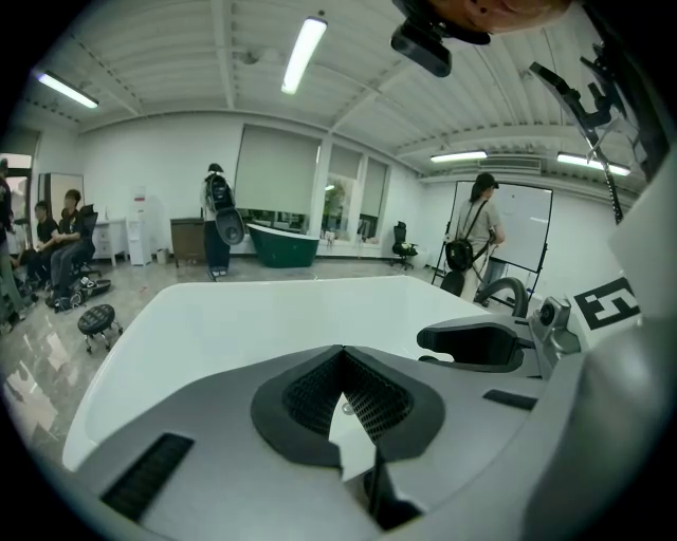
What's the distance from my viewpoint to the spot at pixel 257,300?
655 mm

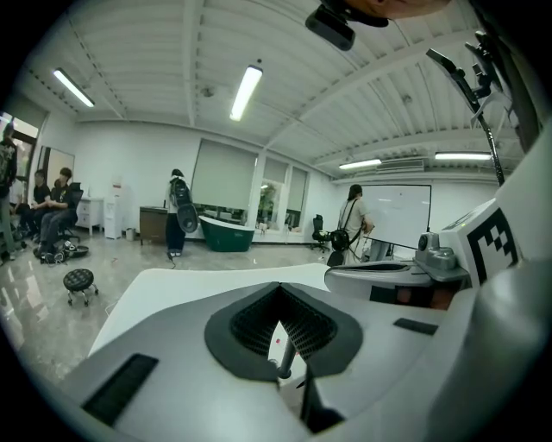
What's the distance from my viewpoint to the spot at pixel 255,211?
3638 mm

